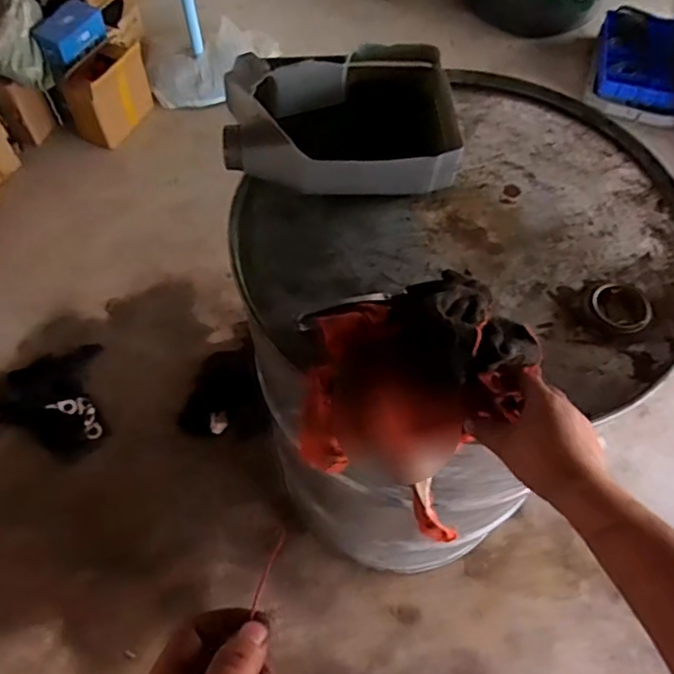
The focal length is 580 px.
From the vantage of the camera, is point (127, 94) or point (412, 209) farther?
point (127, 94)

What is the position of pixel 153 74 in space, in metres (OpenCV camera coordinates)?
(-0.664, -0.951, 2.092)

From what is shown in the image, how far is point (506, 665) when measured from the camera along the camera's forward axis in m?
1.258

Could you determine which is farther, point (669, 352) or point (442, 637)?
point (442, 637)

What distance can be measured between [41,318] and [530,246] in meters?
1.490

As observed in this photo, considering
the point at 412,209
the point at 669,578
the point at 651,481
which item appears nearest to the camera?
the point at 669,578

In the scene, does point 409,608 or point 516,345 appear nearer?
point 516,345

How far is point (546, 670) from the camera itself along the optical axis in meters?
1.272

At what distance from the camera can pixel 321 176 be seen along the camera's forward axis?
0.685m

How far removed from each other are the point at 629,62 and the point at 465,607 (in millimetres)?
1870

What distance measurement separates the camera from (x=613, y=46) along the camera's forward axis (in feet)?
6.834

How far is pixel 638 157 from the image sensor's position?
2.563 ft

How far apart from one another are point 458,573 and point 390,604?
0.574 ft

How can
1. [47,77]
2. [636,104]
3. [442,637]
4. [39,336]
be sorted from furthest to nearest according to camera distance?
[636,104] > [47,77] > [39,336] > [442,637]

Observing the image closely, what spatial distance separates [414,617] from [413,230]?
0.936 meters

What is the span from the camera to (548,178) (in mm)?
773

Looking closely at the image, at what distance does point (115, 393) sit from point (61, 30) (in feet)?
4.039

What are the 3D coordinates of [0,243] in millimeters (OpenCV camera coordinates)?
(-1085, -302, 1859)

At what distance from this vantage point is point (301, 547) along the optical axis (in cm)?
130.6

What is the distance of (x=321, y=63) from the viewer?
2.401ft

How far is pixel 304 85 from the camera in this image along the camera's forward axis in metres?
0.742

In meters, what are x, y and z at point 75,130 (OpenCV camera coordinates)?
(-0.898, -0.711, 1.983)

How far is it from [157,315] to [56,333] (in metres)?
0.301
